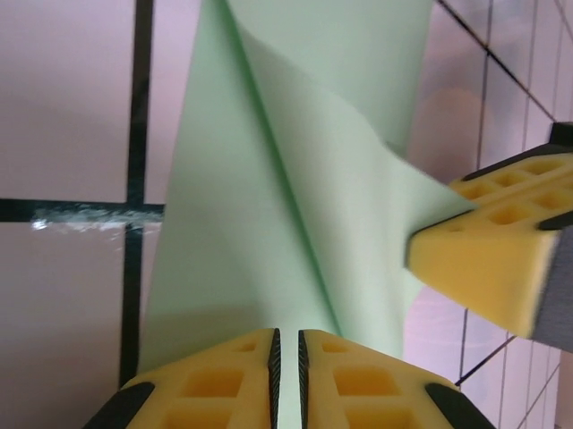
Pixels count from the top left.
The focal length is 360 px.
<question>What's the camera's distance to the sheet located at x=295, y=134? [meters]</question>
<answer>~0.092 m</answer>
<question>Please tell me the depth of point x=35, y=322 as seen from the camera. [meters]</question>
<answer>~0.062 m</answer>
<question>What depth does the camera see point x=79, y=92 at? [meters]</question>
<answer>~0.064 m</answer>
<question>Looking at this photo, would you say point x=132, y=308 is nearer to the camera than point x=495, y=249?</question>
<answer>Yep</answer>
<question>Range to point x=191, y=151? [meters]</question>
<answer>~0.081 m</answer>
